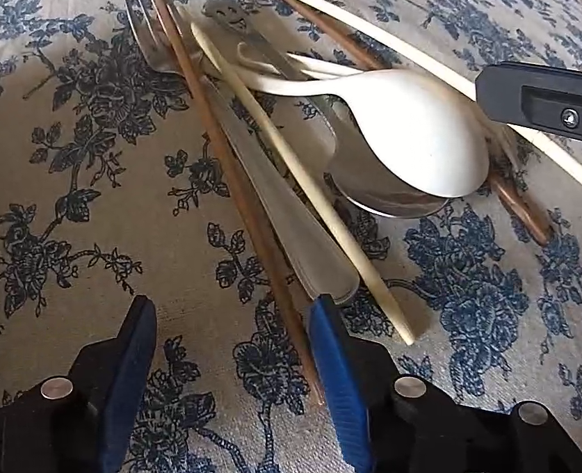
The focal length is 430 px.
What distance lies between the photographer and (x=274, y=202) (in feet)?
0.516

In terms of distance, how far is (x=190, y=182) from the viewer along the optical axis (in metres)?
0.158

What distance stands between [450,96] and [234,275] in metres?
0.102

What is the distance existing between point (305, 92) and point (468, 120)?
0.067 m

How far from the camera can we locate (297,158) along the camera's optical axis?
6.40 inches

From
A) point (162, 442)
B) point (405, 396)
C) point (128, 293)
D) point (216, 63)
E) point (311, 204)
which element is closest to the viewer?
point (405, 396)

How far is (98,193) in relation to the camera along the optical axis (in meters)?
0.150

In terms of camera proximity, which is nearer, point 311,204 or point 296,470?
point 296,470

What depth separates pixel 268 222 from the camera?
154mm

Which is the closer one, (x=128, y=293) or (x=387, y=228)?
(x=128, y=293)

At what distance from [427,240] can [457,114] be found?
4.8 centimetres

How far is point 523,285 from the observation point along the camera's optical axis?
0.511 ft

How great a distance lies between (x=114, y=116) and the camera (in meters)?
0.169

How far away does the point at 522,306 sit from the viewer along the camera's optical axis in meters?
0.151

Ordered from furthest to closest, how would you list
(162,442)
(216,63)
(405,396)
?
1. (216,63)
2. (162,442)
3. (405,396)

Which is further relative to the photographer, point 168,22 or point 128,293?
point 168,22

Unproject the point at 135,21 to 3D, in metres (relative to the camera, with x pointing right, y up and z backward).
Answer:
(-0.082, 0.117, -0.201)

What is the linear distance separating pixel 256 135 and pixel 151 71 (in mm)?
64

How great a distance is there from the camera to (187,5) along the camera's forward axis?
213 mm

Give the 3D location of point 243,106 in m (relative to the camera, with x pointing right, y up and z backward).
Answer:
(-0.020, 0.056, -0.179)

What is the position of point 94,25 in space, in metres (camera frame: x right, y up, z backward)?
(-0.107, 0.117, -0.198)

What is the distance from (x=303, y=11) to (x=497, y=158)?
0.435 feet

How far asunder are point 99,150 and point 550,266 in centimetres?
19.7
